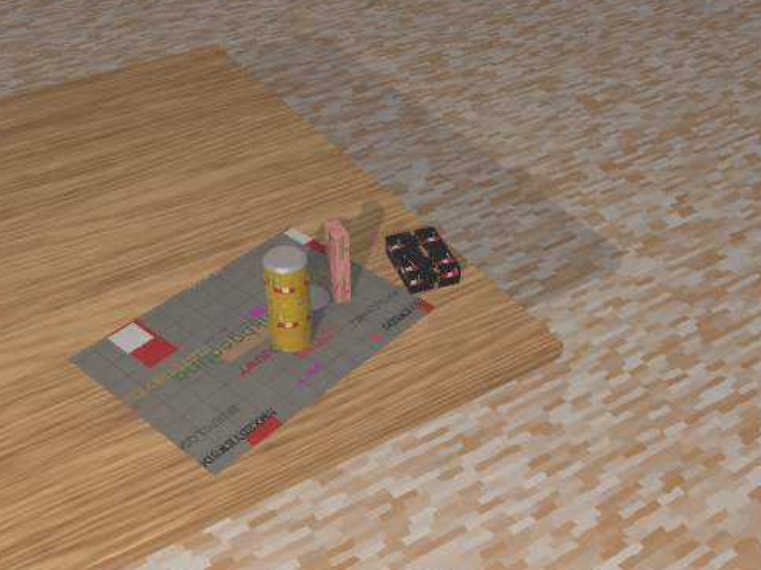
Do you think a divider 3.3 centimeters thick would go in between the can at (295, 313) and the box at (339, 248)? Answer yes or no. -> Yes.
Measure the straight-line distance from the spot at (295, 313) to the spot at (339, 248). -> About 11.4 centimeters.
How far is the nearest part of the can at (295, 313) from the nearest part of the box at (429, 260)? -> About 15.2 centimeters.
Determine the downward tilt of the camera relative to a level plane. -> About 39 deg.
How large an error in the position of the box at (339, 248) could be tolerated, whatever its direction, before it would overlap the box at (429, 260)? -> About 8.0 centimeters.
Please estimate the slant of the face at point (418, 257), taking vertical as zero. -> About 90 deg.
